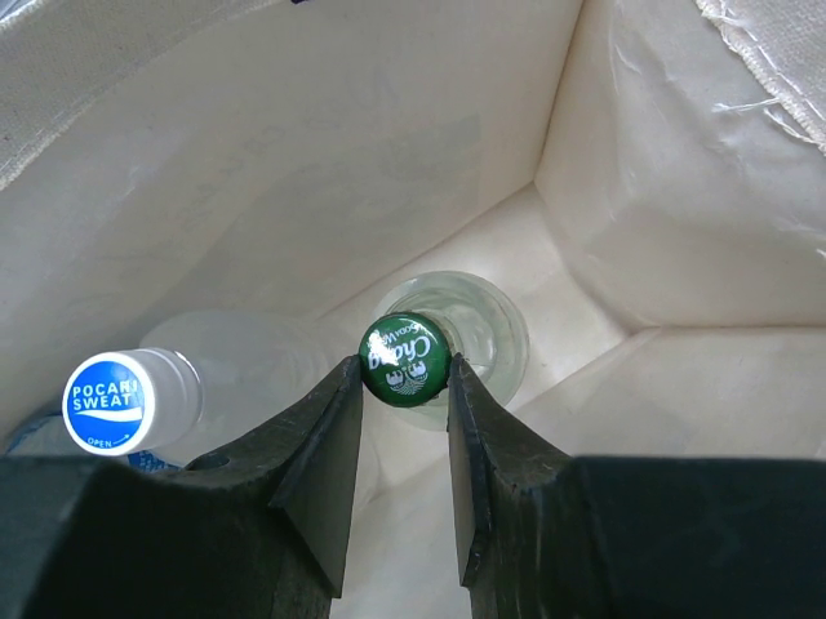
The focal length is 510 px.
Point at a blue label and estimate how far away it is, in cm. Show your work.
Position in the image: (105, 405)
Opposite edges: (105, 361), (105, 448)
Size in the image = 448 - 361 = 87 px
Actual size ~ 2.4 cm
Distance = focal length * actual size / size in the image = 510 * 2.4 / 87 = 14.1 cm
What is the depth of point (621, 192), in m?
0.19
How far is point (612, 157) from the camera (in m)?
0.18
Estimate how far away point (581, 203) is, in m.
0.25
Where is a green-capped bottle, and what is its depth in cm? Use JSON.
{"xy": [396, 353], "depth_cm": 14.0}
